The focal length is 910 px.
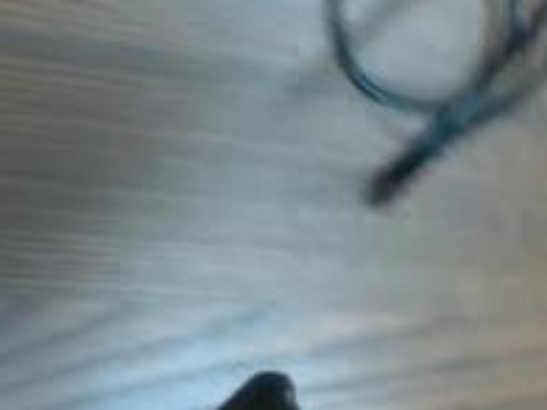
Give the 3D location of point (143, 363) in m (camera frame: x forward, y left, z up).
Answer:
(0.355, 0.044, -0.056)

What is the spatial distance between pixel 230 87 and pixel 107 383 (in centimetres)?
11.6

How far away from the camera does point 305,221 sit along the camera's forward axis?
0.347 meters

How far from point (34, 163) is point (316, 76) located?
0.098 meters

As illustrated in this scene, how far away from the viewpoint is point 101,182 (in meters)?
0.334

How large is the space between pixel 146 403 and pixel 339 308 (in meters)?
0.077

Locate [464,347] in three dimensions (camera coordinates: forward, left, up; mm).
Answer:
(371, -78, -58)

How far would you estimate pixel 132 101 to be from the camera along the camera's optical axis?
32.6 cm

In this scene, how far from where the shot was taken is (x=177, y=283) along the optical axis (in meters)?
0.348

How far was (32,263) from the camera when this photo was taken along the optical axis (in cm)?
33.9

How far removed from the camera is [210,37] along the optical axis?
32.3 centimetres

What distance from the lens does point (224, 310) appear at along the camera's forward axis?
35.3 cm

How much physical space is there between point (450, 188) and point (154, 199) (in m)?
0.109

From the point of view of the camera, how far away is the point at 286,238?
34.8 centimetres

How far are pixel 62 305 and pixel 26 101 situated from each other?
2.87 inches

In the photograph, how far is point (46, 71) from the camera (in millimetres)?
320

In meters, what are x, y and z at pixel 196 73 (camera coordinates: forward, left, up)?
(0.326, 0.025, 0.046)
